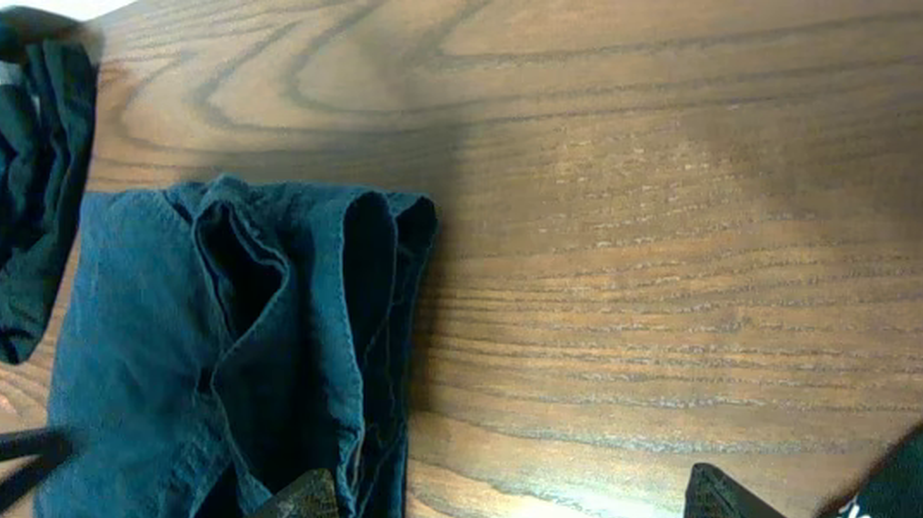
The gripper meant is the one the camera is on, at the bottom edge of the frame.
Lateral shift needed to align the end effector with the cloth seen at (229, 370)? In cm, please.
Left: 11.2 centimetres
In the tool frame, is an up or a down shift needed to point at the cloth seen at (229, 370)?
Down
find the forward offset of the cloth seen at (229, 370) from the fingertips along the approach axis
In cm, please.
12.1 centimetres
